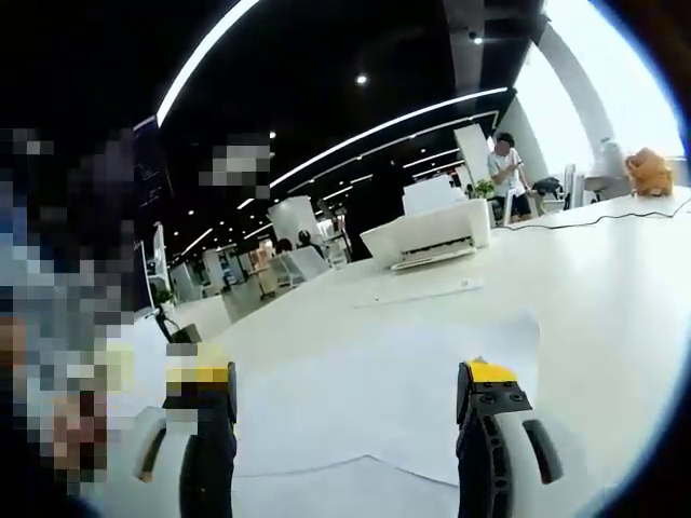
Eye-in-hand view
Query: How far is the surface at (x=236, y=235) from me, looking through this camera?
A: 7.16 metres
B: 4.64 metres
Result: B
Query: I'd like to know which is nearer the camera: the surface at (x=468, y=307) or the surface at (x=479, y=193).
A: the surface at (x=479, y=193)
B: the surface at (x=468, y=307)
Result: B
Query: The surface at (x=360, y=135) and the surface at (x=236, y=235): distance?
A: 3.34 metres
B: 0.70 metres
C: 1.53 metres
Result: A
Query: How far off is the surface at (x=341, y=188) from whoever took this picture?
A: 5.57 metres
B: 12.19 metres
C: 8.24 metres
Result: A
Query: Can you tell how far the surface at (x=360, y=135) is from the camera?
A: 2.05 metres
B: 3.81 metres
C: 13.13 metres
D: 7.07 metres
Result: B
Query: depth check: the surface at (x=510, y=323) vs the surface at (x=355, y=268), which is farther
A: the surface at (x=355, y=268)
B: the surface at (x=510, y=323)
Result: A
Query: How far from the surface at (x=479, y=193) is the surface at (x=355, y=268)?
A: 0.52 metres
B: 0.93 metres
C: 1.66 metres
D: 2.97 metres
Result: D
Query: Report the point-to-point distance between the surface at (x=341, y=188) and the surface at (x=468, y=307).
A: 2.86 metres
B: 5.60 metres
Result: B
